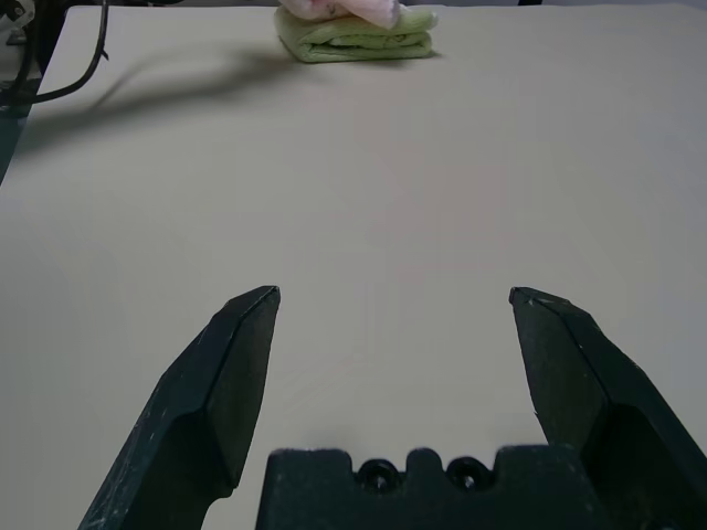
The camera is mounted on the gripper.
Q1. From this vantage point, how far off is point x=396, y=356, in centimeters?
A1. The depth is 19.3 centimeters.

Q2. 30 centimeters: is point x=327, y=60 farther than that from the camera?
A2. Yes.

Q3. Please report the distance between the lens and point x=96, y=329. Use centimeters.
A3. 19.1 centimeters.

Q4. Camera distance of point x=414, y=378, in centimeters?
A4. 18.4 centimeters or so.

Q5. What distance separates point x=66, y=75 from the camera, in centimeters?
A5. I'd estimate 40.7 centimeters.

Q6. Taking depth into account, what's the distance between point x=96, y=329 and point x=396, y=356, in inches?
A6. The distance is about 5.3 inches.

